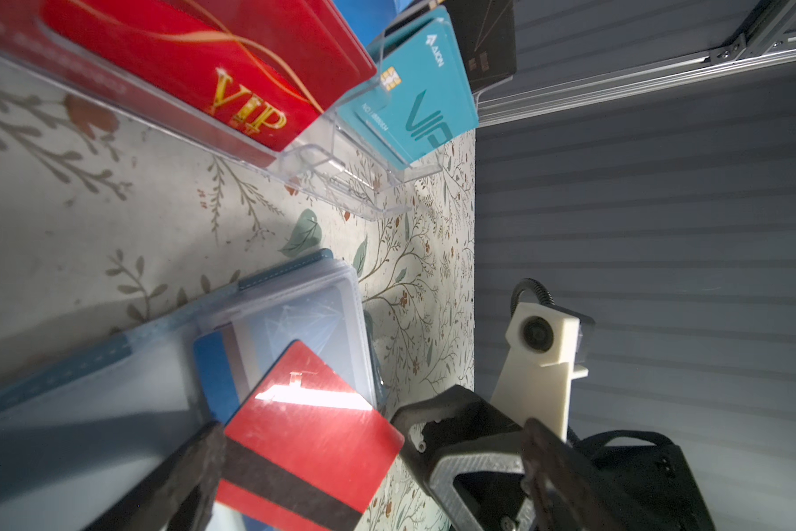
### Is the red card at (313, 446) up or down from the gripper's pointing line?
down

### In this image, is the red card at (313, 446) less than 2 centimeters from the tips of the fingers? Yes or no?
no

